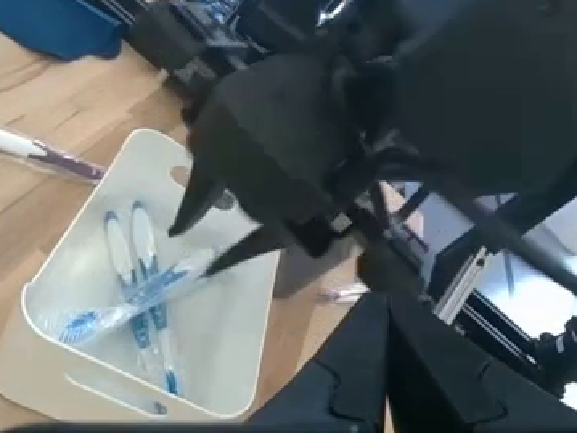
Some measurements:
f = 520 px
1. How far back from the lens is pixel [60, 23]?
The estimated depth of pixel [60, 23] from the camera is 542 millimetres.
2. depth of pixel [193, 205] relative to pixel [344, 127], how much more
The distance from the camera to pixel [193, 205] exceeds that to pixel [344, 127] by 90 millimetres.
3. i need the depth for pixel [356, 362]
The estimated depth of pixel [356, 362] from the camera is 72 millimetres.
